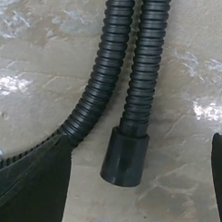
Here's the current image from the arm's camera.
Operator: What distance is the point at column 6, row 192 from the camera at?
Robot: Looking through the camera, the point at column 6, row 192 is about 3.5 inches away.
Operator: Is the camera more than 3 inches away from the point at column 86, row 41? Write 1 for yes and 0 for no.
Robot: 1
Operator: Not the pixel distance, the real one: how far is the point at column 6, row 192 from the point at column 76, row 164?
Robot: distance from the point at column 6, row 192 to the point at column 76, row 164 is roughly 4.3 inches
